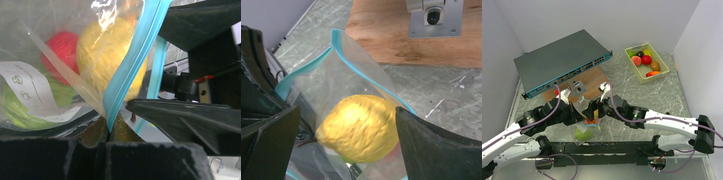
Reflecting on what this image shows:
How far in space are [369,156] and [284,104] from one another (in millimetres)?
100

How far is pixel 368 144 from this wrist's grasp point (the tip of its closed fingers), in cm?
4.8

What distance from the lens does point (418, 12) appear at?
0.370 metres

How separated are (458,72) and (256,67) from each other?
33.2 cm

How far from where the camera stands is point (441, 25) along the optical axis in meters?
0.343

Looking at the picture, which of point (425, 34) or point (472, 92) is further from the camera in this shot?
point (425, 34)

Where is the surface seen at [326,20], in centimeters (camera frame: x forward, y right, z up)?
(50.5, -11.0, 21.8)

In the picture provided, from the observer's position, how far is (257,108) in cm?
14.4

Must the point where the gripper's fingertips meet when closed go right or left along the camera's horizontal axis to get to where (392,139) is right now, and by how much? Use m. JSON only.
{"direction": "right", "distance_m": 0.046}

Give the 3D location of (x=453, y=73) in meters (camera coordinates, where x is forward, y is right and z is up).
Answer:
(0.322, 0.177, 0.032)

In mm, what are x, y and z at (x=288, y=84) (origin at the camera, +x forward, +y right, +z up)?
(155, -71, 5)

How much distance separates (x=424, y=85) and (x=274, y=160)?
0.303 metres

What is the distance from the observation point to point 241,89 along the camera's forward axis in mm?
136

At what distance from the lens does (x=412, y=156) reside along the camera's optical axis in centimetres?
10.8

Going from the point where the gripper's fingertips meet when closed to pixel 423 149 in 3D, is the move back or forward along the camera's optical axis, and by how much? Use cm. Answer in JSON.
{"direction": "back", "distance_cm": 5.7}

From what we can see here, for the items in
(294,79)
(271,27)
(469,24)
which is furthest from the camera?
(271,27)

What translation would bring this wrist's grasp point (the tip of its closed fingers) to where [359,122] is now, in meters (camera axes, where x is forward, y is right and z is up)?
(0.025, 0.011, -0.016)

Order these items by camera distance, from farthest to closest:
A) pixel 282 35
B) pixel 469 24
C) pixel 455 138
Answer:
pixel 282 35
pixel 469 24
pixel 455 138

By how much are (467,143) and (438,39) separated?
0.319 meters

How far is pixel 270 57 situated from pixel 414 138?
0.598 metres

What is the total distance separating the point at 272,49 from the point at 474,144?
0.664 m

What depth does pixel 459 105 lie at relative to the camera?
304 millimetres

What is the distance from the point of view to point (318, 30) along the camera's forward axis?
505 mm

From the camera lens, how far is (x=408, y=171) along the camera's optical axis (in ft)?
0.380

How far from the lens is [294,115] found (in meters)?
0.133

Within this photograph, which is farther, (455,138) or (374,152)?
(374,152)

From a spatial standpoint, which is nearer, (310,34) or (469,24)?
(469,24)
